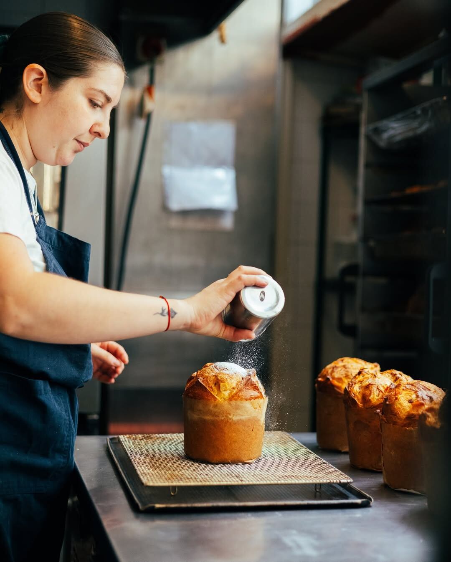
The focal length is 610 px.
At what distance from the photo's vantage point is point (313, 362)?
11.6ft

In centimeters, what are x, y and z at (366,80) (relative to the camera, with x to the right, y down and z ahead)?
(70, -99, 300)

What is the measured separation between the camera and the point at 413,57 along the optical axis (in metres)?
2.63

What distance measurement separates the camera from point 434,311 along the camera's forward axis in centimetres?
270

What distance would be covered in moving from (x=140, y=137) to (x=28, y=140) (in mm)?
1791

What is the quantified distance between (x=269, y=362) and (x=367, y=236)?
195 cm

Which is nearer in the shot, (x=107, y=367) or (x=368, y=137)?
(x=107, y=367)

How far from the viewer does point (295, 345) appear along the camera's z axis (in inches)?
49.4

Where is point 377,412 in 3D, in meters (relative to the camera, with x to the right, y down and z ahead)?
(0.28, 0.24, 1.13)

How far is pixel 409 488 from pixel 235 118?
2.25 m

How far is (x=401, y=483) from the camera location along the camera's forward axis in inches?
40.9

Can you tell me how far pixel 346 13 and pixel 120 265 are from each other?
1604 millimetres

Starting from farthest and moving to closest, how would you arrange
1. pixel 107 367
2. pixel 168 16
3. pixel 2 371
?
1. pixel 168 16
2. pixel 107 367
3. pixel 2 371

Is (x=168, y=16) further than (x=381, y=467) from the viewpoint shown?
Yes

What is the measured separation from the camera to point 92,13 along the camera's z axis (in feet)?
7.81

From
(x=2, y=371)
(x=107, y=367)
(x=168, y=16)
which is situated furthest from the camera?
(x=168, y=16)

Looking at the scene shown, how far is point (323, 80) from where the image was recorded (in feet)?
11.7

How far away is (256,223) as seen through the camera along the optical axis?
9.78 feet

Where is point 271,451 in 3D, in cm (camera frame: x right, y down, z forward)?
(9, 33, 118)

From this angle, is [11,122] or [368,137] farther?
[368,137]

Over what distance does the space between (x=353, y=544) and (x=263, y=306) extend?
40 cm

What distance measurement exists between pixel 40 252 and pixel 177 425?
187 cm

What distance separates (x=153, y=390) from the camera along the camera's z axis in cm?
279
